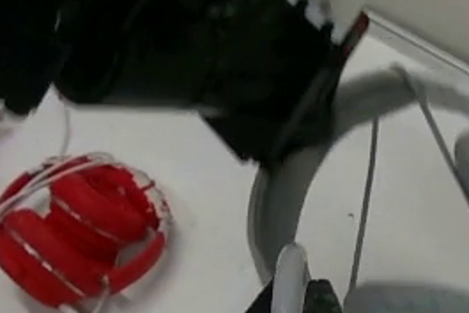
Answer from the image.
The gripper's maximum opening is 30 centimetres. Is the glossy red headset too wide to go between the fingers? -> No
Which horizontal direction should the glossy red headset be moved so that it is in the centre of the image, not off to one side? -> Right
